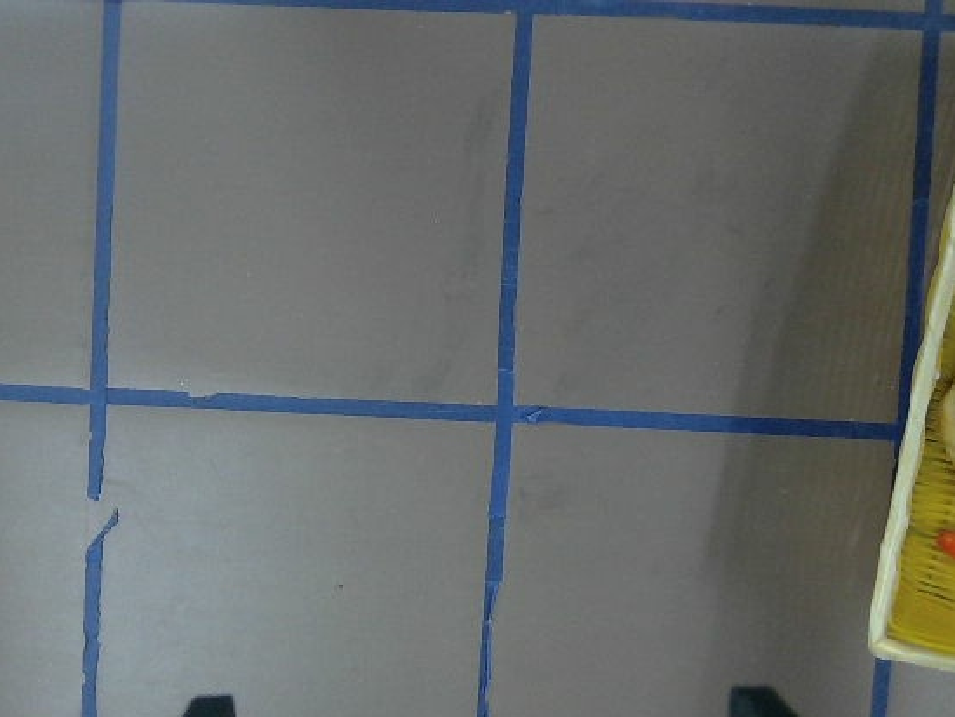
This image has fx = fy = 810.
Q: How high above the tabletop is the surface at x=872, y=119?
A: It's 0.0 centimetres up.
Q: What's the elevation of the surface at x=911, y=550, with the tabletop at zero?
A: It's 1.8 centimetres up.
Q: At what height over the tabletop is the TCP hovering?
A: The tips are 32.6 centimetres up.
